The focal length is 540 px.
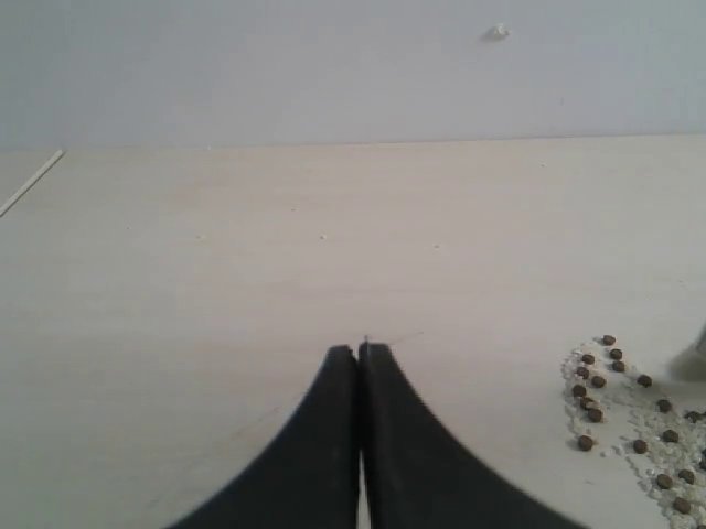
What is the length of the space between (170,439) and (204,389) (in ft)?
0.130

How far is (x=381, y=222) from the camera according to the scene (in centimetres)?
52.9

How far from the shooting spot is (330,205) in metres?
0.560

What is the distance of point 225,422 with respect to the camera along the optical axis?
34.0cm

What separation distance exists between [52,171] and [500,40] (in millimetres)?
541

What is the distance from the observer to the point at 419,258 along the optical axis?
477 mm

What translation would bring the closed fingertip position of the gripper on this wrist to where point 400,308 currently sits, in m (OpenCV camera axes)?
(0.037, 0.021, 0.303)

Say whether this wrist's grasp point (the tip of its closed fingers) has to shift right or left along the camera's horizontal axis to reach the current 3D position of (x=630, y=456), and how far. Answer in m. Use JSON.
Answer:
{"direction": "right", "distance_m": 0.156}

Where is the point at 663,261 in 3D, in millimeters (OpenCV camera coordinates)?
(261, 18, 459)

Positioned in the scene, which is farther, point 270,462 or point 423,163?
point 423,163

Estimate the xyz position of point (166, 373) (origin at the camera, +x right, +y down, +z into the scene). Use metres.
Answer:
(-0.128, 0.092, 0.377)

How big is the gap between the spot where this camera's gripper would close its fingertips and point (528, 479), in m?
0.228

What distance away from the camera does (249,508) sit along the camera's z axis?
2.46 inches

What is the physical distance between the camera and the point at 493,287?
43.9cm

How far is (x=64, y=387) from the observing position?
0.370 metres

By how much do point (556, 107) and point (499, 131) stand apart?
70mm

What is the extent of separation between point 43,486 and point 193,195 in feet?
1.106

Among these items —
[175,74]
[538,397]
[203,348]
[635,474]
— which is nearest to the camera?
[635,474]

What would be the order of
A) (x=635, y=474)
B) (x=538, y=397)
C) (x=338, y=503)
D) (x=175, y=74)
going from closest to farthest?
1. (x=338, y=503)
2. (x=635, y=474)
3. (x=538, y=397)
4. (x=175, y=74)

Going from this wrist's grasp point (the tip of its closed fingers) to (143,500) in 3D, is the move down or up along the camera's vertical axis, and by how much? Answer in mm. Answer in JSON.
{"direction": "down", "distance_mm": 111}

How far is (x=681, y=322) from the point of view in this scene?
1.306 feet

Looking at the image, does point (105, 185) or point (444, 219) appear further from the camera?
point (105, 185)

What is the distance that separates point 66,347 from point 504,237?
0.371 meters

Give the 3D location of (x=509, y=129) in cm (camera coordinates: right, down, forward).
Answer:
(19.5, -13.7, 67.3)

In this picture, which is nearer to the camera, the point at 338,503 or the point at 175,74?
the point at 338,503

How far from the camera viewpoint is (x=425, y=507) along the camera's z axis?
6.1 centimetres

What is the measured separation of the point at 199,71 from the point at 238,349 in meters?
0.379
